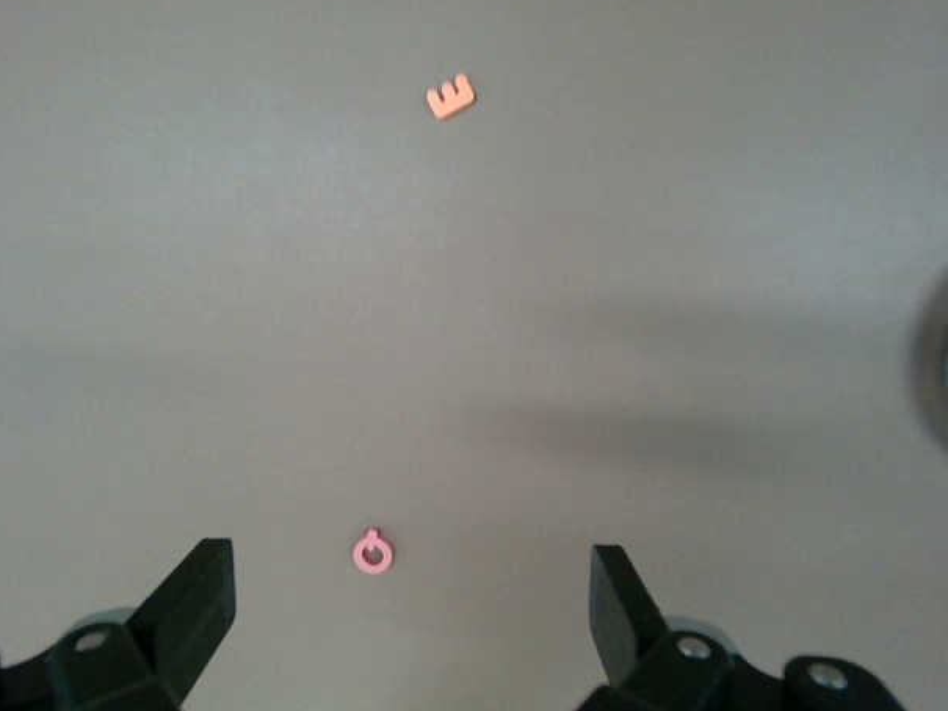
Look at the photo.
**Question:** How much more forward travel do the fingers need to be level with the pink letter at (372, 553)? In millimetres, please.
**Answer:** about 335 mm

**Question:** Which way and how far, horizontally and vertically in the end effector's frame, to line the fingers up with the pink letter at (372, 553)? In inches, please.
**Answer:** 2.3 in to the left; 5.7 in down

